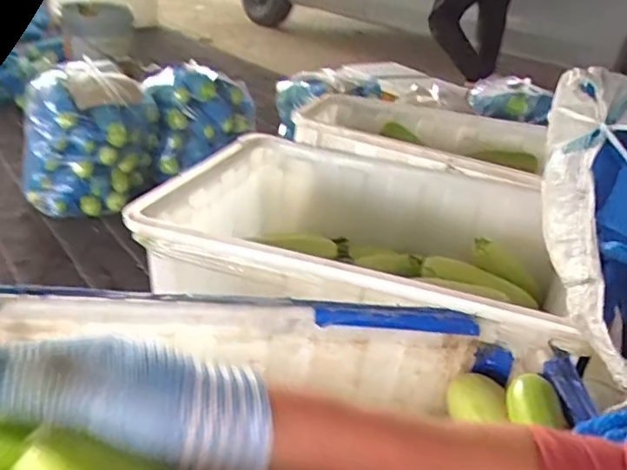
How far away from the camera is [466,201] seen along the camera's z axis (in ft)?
3.641

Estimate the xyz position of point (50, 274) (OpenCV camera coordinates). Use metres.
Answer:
(-0.586, 0.088, 1.274)

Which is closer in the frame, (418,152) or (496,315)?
(496,315)

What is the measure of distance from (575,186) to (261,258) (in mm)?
402

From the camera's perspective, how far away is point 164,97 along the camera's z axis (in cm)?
154.6

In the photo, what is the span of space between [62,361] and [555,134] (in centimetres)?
66.7

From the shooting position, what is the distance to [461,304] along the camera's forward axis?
2.294ft

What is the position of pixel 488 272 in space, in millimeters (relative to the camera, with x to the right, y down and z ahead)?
(312, 67, 1019)

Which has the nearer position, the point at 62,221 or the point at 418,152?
the point at 418,152

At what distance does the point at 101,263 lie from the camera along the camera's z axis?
1.301 meters

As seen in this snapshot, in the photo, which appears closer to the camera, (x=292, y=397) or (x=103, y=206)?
(x=292, y=397)

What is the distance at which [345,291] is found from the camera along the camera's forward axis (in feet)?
2.476

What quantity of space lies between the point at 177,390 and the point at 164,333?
440 mm

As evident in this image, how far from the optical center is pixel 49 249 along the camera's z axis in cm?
133.9

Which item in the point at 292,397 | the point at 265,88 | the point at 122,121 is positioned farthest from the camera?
the point at 265,88

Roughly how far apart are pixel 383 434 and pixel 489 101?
1685 mm

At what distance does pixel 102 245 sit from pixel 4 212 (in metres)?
0.320

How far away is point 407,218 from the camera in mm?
1176

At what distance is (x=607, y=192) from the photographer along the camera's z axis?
67.2 cm

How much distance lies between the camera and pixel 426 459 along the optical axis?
271 mm

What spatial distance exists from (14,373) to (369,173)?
0.969 meters

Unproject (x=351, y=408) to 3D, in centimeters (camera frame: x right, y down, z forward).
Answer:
(1.8, 8.2, 26.8)

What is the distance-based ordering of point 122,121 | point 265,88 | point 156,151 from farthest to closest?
point 265,88, point 156,151, point 122,121
